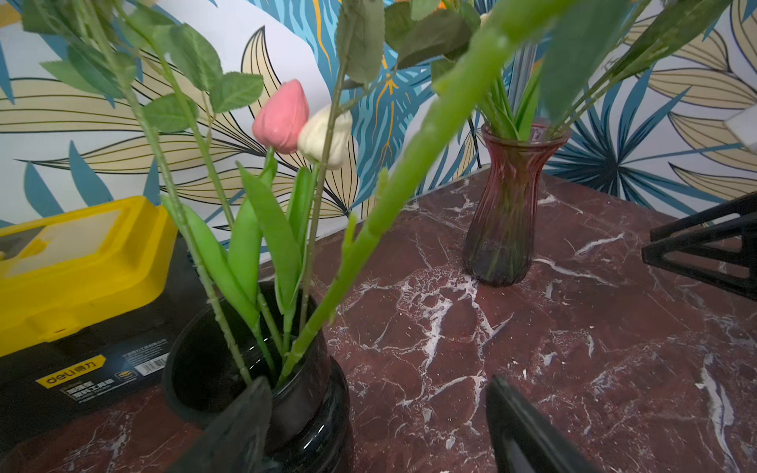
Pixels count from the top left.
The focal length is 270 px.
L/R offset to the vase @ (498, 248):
17 cm right
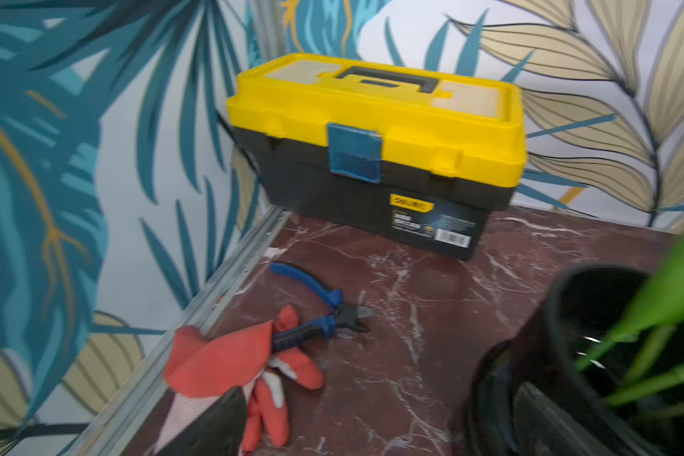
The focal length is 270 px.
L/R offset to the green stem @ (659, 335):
13 cm right
